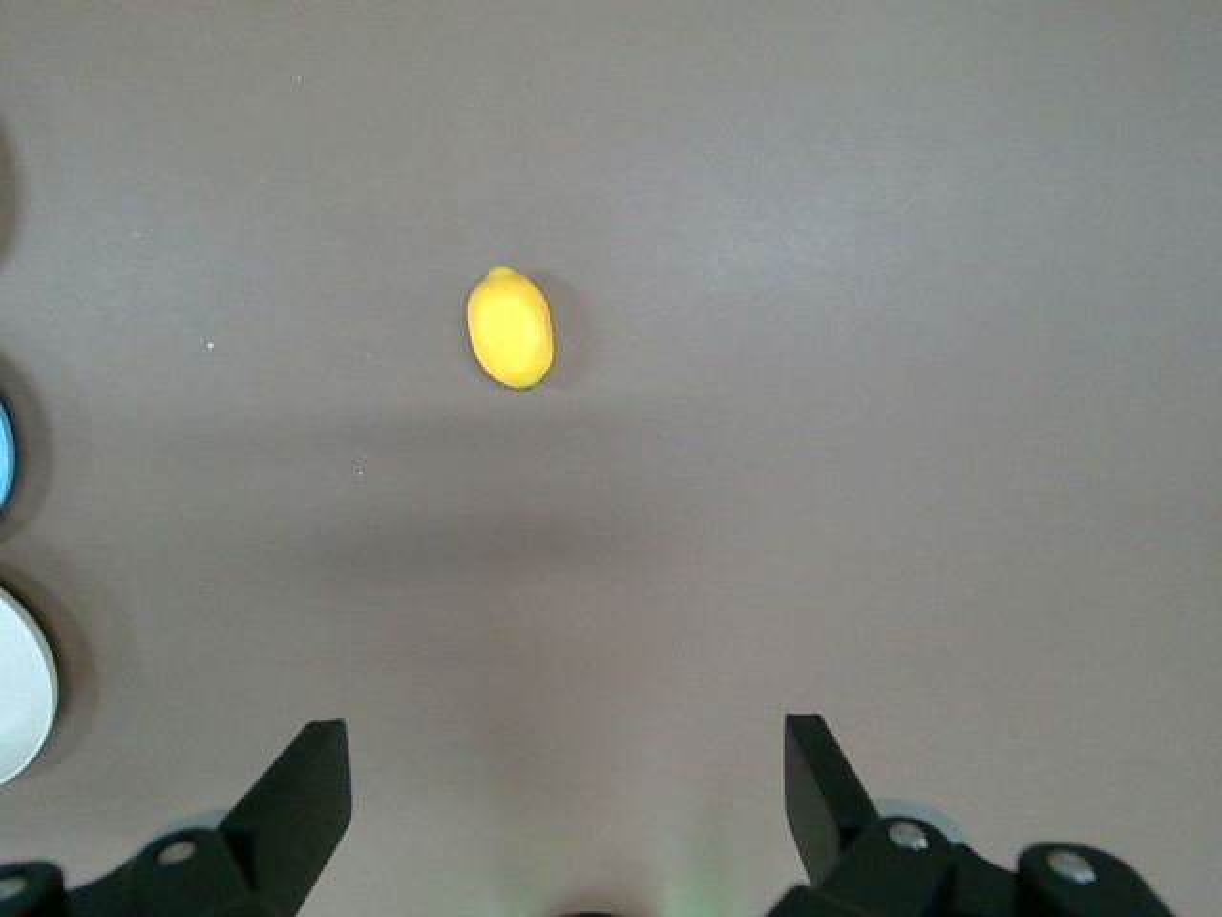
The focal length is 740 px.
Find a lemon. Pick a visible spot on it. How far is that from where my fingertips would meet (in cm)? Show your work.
Where the fingertips would meet: pixel (567, 730), depth ≈ 16.4 cm
Lemon: pixel (506, 306), depth ≈ 53.1 cm
Forward = object depth - fingertip depth = 53.1 - 16.4 = 36.7 cm
Right of the fingertips ≈ -6.7 cm
Down from the fingertips ≈ -17.1 cm
Distance = sqrt(forward^2 + right^2 + down^2) = sqrt(36.7^2 + (-6.7)^2 + (-17.1)^2) = 41.0 cm
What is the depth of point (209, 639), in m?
0.663
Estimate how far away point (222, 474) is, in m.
0.630
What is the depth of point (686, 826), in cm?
67.4
